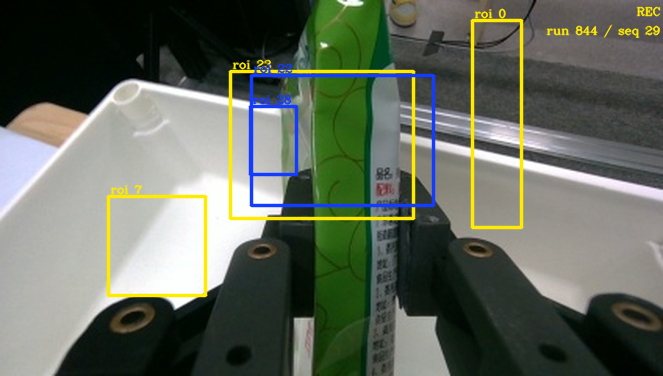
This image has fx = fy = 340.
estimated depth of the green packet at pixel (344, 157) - 0.075 m
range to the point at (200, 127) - 0.205 m
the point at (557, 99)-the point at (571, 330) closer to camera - The point at (571, 330)
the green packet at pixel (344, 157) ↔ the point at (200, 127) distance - 0.156 m
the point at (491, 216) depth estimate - 0.161 m
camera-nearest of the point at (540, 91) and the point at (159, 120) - The point at (159, 120)
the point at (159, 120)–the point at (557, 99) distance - 1.222 m
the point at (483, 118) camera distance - 1.082 m
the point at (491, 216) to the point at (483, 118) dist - 1.035 m
